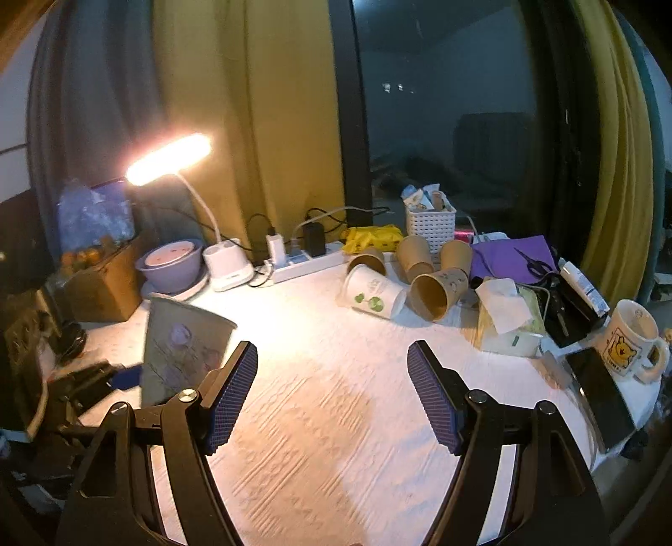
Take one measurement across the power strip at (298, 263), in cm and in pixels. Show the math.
Real span ≈ 15.3 cm
Edges: (274, 271), (342, 251)
Span in the image = √((342 − 274)² + (271 − 251)²) = 71 px
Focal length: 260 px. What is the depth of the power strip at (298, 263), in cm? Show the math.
Distance = focal length × real span / span in the image = 260 × 15.3 / 71 = 56.0 cm
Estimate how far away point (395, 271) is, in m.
0.506
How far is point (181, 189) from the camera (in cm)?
47.8
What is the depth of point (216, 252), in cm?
52.5
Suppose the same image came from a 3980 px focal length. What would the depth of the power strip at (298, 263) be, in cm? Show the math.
Distance = focal length × real span / span in the image = 3980 × 15.3 / 71 = 857.7 cm
